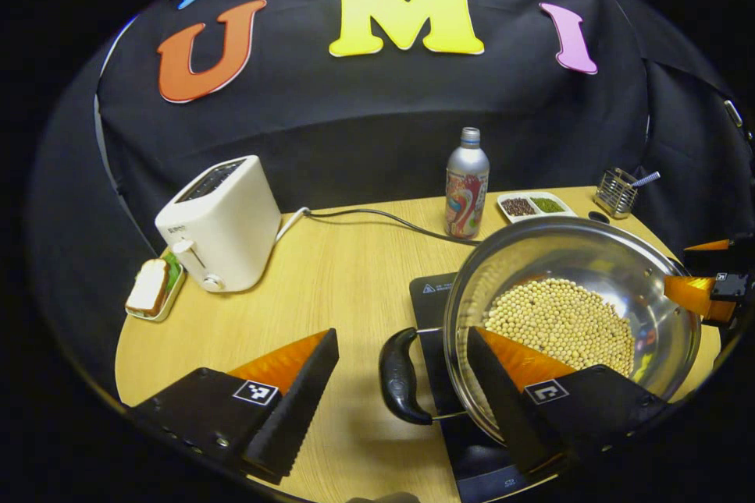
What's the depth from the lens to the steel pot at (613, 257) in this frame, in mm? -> Looks like 195 mm.
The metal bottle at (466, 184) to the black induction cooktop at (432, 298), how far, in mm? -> 167 mm
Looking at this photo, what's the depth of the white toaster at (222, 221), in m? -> That's 0.224 m.
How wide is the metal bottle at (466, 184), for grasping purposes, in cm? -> Close to 5.6 cm.
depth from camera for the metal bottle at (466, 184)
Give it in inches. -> That's 12.1 in.
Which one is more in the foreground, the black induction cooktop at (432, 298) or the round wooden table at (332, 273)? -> Looks like the black induction cooktop.
